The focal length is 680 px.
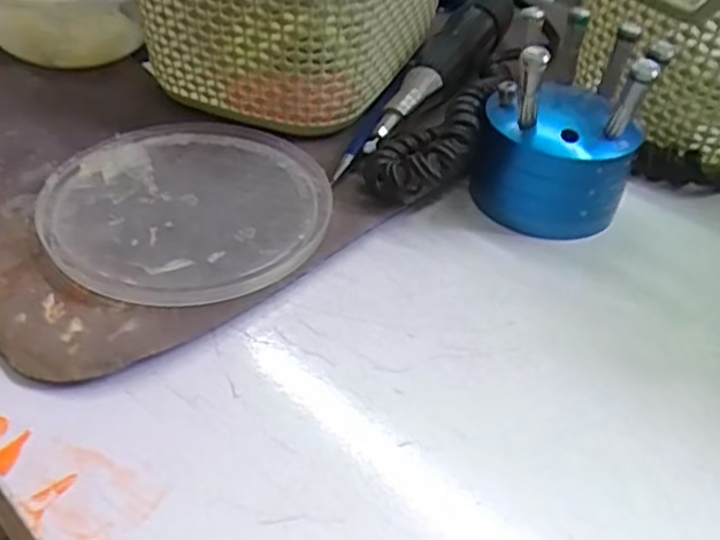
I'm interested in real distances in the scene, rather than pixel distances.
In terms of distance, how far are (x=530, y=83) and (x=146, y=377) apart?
0.159m

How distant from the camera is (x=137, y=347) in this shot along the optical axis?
0.203 m

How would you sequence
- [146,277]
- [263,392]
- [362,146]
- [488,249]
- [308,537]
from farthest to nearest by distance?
[362,146] → [488,249] → [146,277] → [263,392] → [308,537]

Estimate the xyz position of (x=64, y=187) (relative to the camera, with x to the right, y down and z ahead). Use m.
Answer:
(-0.113, -0.032, 0.260)

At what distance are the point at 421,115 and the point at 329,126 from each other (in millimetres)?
42

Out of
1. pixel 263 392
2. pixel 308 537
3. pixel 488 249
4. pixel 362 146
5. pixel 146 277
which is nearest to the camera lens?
pixel 308 537

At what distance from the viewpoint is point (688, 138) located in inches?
11.42

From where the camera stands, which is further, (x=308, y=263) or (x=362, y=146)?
(x=362, y=146)

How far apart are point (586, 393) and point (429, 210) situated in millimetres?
99

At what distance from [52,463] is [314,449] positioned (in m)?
0.070

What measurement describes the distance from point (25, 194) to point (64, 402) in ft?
0.326

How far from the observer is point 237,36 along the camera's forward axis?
0.886ft

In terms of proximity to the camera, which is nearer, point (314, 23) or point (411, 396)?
point (411, 396)

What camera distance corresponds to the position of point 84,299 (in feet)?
0.724

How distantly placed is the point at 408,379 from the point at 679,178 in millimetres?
166

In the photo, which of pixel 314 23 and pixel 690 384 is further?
pixel 314 23

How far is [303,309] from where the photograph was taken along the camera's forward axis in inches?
9.00

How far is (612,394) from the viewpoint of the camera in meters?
0.208

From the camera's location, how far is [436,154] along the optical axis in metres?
0.258

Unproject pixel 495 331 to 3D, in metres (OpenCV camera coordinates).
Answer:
(0.044, 0.020, 0.226)

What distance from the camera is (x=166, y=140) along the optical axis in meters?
0.289

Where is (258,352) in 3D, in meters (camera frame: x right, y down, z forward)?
(-0.031, 0.025, 0.211)

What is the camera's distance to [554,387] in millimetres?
209
